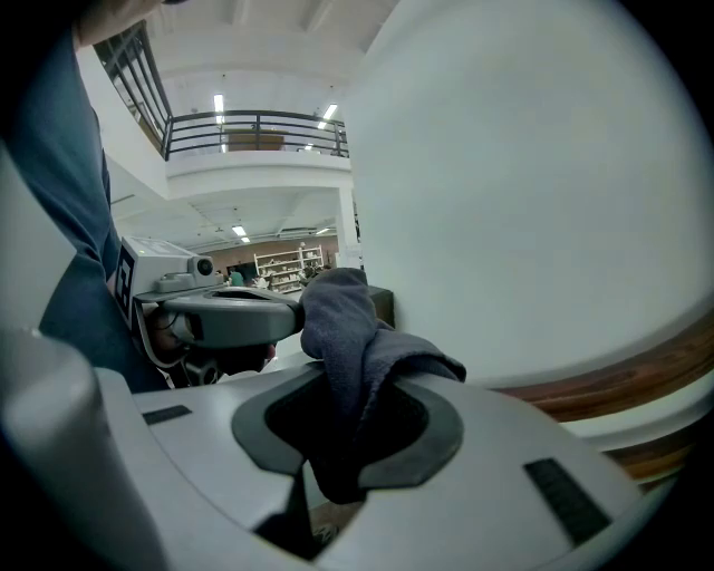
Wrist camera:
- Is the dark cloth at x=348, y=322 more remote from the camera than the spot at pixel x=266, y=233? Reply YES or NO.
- NO
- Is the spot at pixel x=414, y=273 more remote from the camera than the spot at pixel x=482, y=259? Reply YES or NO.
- YES
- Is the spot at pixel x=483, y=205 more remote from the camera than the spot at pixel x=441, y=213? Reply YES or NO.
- NO
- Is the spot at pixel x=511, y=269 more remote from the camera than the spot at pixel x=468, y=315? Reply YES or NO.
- NO
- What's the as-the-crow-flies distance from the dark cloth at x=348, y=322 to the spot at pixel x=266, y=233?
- about 174.9 inches
